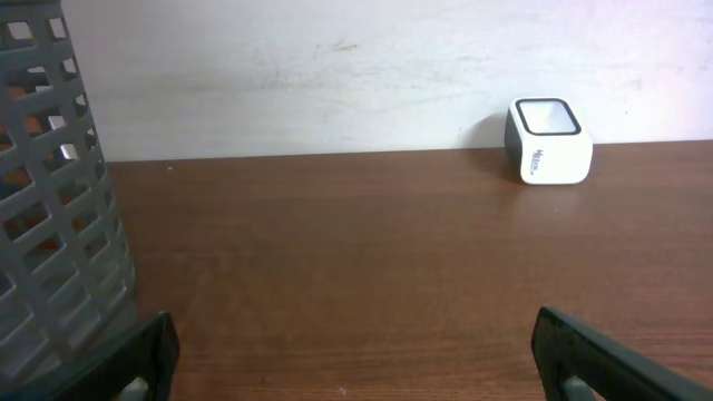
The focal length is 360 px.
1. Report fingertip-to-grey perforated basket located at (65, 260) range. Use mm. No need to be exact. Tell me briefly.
Distance is 234 millimetres.
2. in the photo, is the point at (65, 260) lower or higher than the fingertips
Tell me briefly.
In the photo, the point at (65, 260) appears higher than the fingertips.
